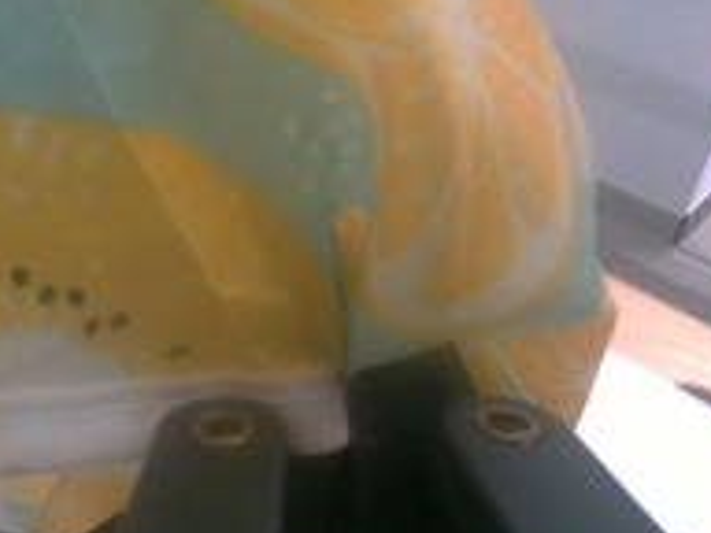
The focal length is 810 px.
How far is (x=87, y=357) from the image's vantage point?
0.091 meters

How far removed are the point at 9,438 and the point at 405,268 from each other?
5.3cm

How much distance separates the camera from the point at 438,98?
0.084m

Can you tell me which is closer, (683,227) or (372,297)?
(372,297)

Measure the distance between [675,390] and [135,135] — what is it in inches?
17.49

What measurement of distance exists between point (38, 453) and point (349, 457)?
0.135 ft

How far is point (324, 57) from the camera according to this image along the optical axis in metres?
0.082

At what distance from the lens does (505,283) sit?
0.298 ft

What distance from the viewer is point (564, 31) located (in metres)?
1.705

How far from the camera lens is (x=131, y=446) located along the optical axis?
9.3cm

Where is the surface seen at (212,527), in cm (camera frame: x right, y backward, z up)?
(-1.1, -6.1, -2.0)

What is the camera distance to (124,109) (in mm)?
83

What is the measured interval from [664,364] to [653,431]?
8.6 centimetres

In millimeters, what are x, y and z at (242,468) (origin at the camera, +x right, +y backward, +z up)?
(-10, -69, -17)

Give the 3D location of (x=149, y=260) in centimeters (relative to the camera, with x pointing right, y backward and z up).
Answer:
(-2.3, -8.6, 0.1)

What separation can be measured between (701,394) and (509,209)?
46.0 cm

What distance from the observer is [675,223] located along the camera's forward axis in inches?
69.46

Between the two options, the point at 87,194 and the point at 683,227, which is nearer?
the point at 87,194

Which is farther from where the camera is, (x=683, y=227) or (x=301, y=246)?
(x=683, y=227)

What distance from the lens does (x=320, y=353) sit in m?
0.091

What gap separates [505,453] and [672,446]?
407 mm
